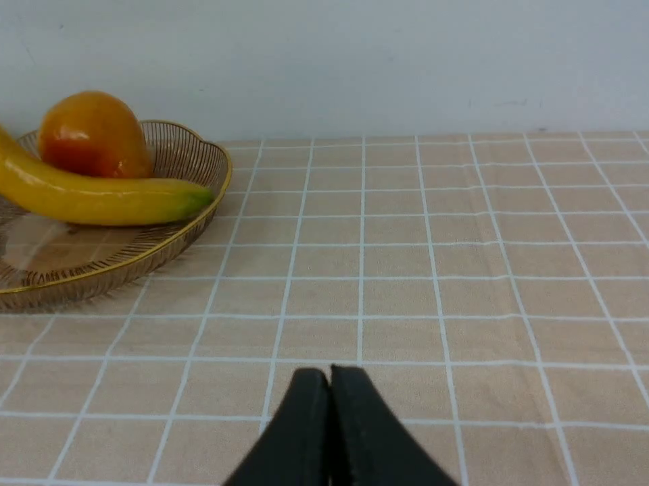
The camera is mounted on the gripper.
Question: Find the depth of pixel (x=577, y=298). Measure in inches. Digits only.
Answer: 14.8

Question: depth of pixel (x=433, y=347)
Measure in inches. Digits only.
Answer: 13.5

Question: Compute the depth of pixel (x=148, y=173) in camera coordinates. Measure in inches. Digits only.
Answer: 19.3

Question: what is distance of pixel (x=103, y=337) to the camera
Measure in inches. Digits only.
Answer: 14.0

Question: Please tell me the depth of pixel (x=278, y=267) as seen from the camera. Measure in inches. Digits only.
Answer: 16.1

Question: Compute the depth of pixel (x=567, y=192) in camera coordinates. Measure in inches. Digits only.
Answer: 19.1

Question: How far does pixel (x=562, y=281) lie from the point of view of this shot? Measure in inches. Digits only.
Answer: 15.4

Question: Using depth, how far is pixel (x=433, y=347) from pixel (x=278, y=267)? Measure in inches. Digits only.
Answer: 4.8

